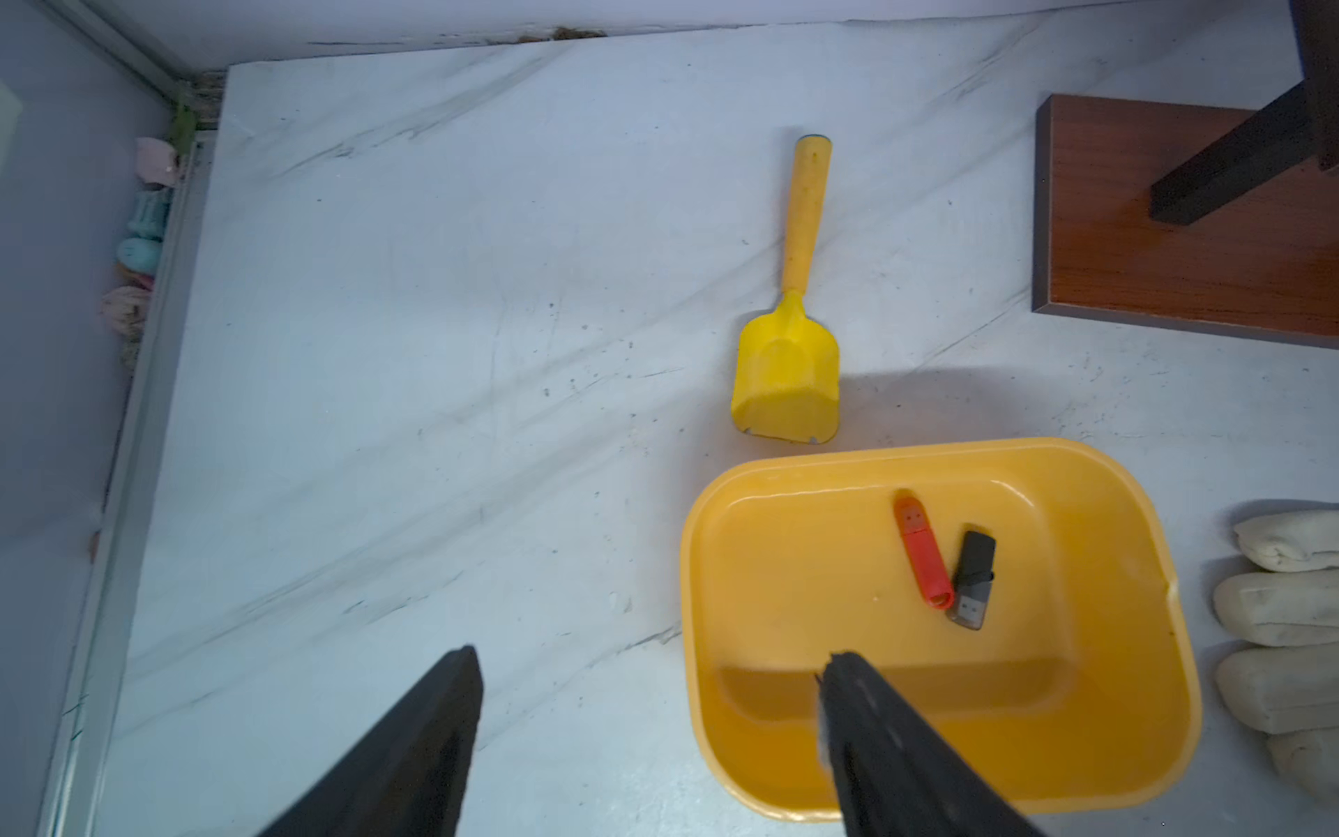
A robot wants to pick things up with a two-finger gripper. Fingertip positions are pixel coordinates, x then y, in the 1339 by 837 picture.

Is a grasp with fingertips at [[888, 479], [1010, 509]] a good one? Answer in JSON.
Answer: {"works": false, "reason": "slips"}

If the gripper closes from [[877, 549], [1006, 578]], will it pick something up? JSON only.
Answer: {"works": true}

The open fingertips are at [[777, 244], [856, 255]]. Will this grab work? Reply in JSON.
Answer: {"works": false, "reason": "off_balance"}

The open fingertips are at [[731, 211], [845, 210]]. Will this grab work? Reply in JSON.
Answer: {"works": false, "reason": "off_balance"}

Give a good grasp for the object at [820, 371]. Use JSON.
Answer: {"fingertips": [[769, 277], [815, 291]]}

